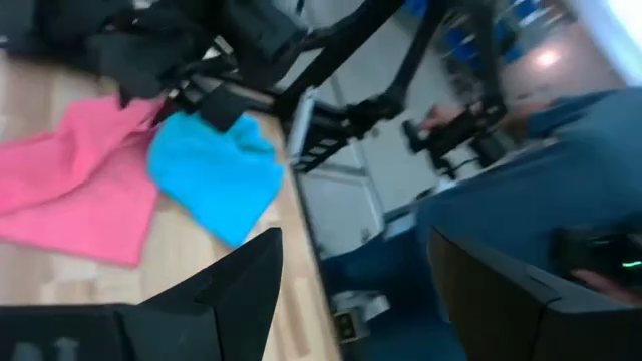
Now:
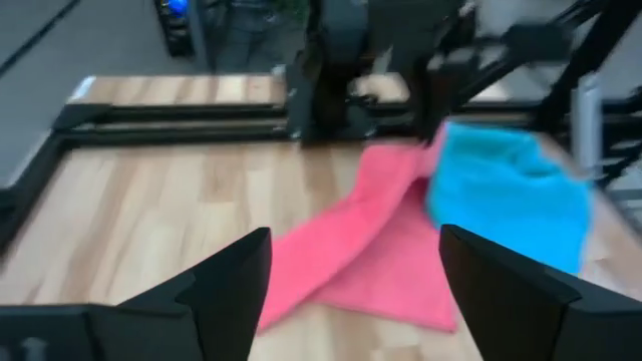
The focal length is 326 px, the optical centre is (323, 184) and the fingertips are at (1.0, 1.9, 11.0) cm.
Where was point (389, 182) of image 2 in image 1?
[102, 131]
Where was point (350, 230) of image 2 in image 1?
[47, 168]
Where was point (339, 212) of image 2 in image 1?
[35, 146]
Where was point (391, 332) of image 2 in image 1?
[68, 266]
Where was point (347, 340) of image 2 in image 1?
[13, 273]
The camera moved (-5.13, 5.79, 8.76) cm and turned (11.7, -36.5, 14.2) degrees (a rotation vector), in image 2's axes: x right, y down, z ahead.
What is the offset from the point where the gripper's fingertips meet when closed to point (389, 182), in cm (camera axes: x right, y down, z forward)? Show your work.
In image 1: (102, 131)
Lens distortion: small
Without the rotation = (102, 131) rotated by (-11.7, 36.5, -14.2) degrees = (338, 225)
Parallax in x = 338 - 389 = -51 px
Pixels from centre = 338 - 323 = 15 px
Depth = (focal length * move right - pixels from centre * move ahead) / parallax = (326 * (-5.13) - 15 * 8.76) / (-51) = (-1672.38 - 131.4) / (-51) = -1803.78 / (-51) = 35.4 cm
Right of the camera = (x - centre x) * depth / focal length = (389 - 323) * 35.4 / 326 = 7.2 cm
Down from the camera = (y - centre y) * depth / focal length = (182 - 184) * 35.4 / 326 = -0.2 cm
Offset = (right, down, depth) - fingertips = (7.2, -0.2, 35.4) - (1.0, 1.9, 11.0) = (6.2, -2.1, 24.4) cm
Between the fingers? no
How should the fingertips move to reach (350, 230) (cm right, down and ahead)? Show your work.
In image 1: (47, 168)
Lens distortion: too large to triangulate
Depth by eye ~ 35.8 cm
Right of the camera = (x - centre x) * depth / focal length = (350 - 323) * 35.8 / 326 = 3.0 cm
Down from the camera = (y - centre y) * depth / focal length = (230 - 184) * 35.8 / 326 = 5.1 cm
Offset = (right, down, depth) - fingertips = (3.0, 5.1, 35.8) - (1.0, 1.9, 11.0) = (2.0, 3.2, 24.8) cm
Between the fingers? no
